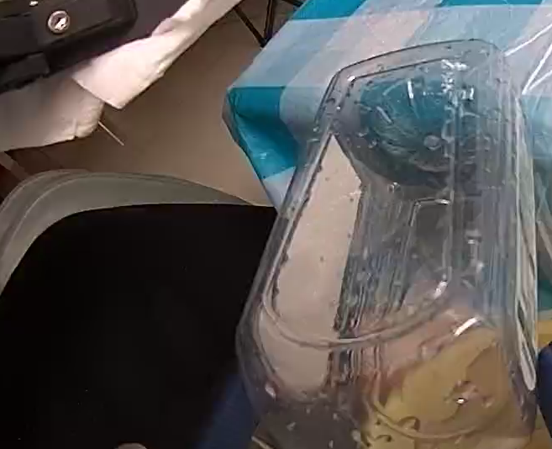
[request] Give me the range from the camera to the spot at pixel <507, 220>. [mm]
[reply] 114 mm
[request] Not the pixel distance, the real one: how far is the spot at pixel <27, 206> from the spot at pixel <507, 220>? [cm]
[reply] 62.4 cm
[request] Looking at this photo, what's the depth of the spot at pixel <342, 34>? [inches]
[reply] 9.9 in
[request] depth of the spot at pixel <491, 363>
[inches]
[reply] 3.7 in
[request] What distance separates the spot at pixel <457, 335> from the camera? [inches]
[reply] 3.9 in
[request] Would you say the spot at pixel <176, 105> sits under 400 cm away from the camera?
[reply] yes
